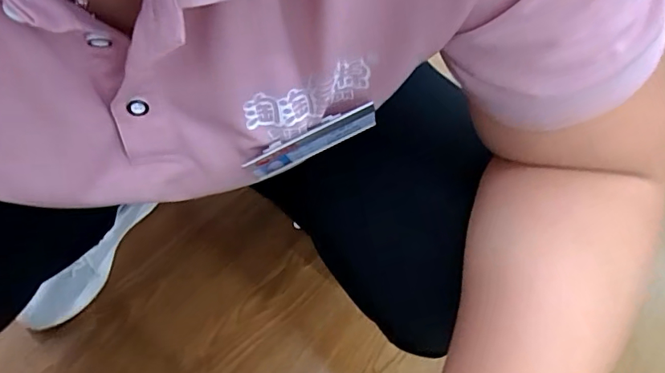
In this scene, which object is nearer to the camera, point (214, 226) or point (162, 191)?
point (162, 191)

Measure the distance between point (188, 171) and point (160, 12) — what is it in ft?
0.436

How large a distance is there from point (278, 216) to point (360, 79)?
442 mm

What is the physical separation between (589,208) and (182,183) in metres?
0.228

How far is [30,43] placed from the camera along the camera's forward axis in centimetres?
20.8

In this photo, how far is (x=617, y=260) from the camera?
0.840ft

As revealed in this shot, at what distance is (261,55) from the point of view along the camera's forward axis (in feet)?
0.765

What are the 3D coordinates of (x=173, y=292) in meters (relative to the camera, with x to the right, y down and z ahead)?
(-0.209, 0.139, 0.640)

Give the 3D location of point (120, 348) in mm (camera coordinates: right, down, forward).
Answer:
(-265, 202, 607)

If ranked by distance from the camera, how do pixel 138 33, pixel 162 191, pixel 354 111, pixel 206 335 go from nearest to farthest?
1. pixel 138 33
2. pixel 354 111
3. pixel 162 191
4. pixel 206 335

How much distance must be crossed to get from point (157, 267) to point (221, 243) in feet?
0.296

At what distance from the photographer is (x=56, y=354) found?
0.595 m

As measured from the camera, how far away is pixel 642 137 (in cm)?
26.4

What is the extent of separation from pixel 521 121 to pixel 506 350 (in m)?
0.112

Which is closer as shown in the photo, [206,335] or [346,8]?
[346,8]

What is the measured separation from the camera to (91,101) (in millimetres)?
250

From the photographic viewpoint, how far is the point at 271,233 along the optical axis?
2.229 ft

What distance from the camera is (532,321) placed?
0.805 feet

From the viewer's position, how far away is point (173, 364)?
596 mm

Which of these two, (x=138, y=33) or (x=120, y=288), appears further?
(x=120, y=288)

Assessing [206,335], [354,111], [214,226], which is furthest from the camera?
[214,226]

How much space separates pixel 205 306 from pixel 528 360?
47.6 centimetres

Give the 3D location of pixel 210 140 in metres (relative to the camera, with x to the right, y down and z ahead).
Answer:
(-0.071, -0.026, 0.283)
